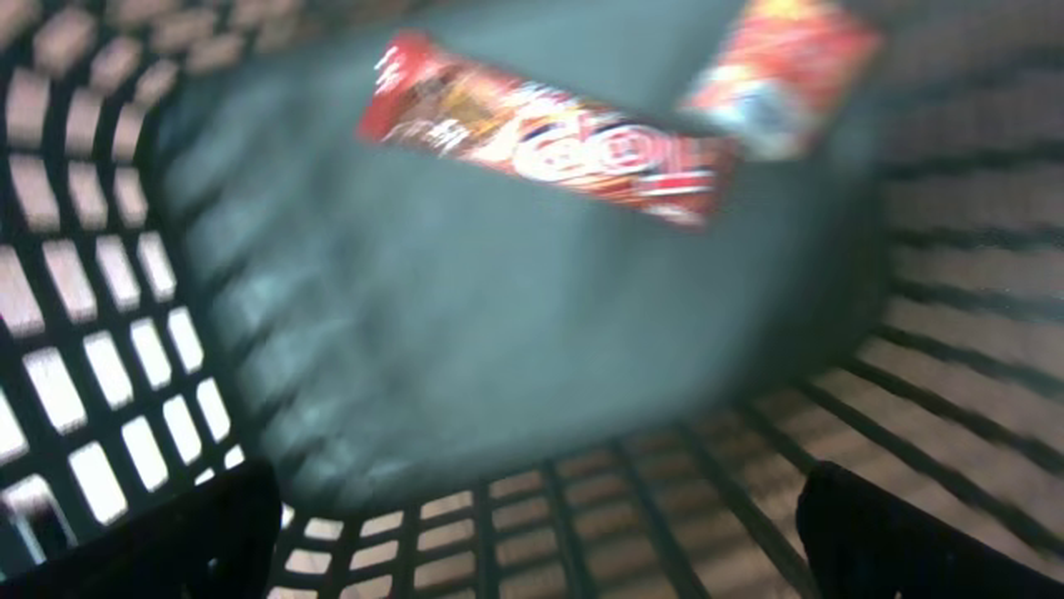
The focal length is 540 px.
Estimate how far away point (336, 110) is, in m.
0.264
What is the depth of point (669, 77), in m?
0.274
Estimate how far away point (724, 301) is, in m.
0.294
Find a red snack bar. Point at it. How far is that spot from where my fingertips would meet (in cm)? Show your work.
Where the fingertips would meet: at (530, 491), depth ≈ 9.5 cm
Red snack bar: at (456, 108), depth ≈ 25.5 cm
Ahead = object depth - fingertip depth = 25.5 - 9.5 = 16.0 cm
Right of the fingertips ≈ -3.6 cm
Down from the fingertips ≈ -12.4 cm
Distance = sqrt(ahead^2 + right^2 + down^2) = sqrt(16.0^2 + (-3.6)^2 + (-12.4)^2) = 20.6 cm
